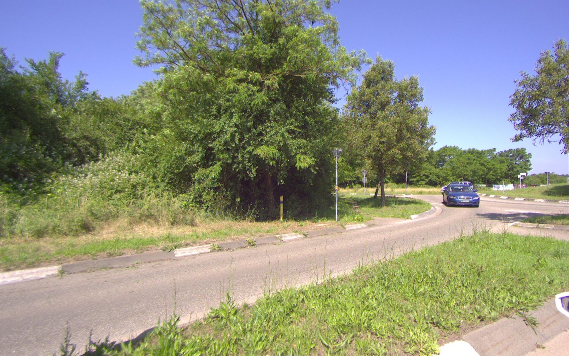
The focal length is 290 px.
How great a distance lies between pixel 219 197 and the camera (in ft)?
35.4

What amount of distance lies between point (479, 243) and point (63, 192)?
1234 cm

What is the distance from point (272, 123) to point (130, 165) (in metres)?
7.65

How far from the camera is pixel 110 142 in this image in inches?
603

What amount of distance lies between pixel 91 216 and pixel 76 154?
30.0ft

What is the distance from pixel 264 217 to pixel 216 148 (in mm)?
3912

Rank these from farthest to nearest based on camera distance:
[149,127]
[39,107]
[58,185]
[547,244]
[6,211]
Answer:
[149,127]
[39,107]
[58,185]
[6,211]
[547,244]

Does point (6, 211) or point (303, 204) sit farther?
point (303, 204)

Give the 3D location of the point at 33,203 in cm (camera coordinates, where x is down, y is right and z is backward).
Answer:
(62, -704, -812)

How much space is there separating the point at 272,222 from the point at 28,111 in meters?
12.8

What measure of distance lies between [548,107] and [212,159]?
36.0ft

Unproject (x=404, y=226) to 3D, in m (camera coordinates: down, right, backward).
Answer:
(1.58, 4.21, -10.43)

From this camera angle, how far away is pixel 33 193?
989 cm

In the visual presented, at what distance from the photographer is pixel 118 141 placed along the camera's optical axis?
1708 cm

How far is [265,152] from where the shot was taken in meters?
9.42

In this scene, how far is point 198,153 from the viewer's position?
1036 centimetres

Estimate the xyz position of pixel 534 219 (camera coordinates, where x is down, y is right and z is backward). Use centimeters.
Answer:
(133, 868, -1023)

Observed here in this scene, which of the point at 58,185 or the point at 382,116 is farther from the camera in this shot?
the point at 382,116

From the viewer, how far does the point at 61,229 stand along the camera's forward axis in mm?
7828

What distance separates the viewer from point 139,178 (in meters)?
12.4

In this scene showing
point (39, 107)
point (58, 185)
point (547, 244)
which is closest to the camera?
point (547, 244)

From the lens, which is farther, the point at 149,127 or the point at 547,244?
the point at 149,127

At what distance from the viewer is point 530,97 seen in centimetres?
998
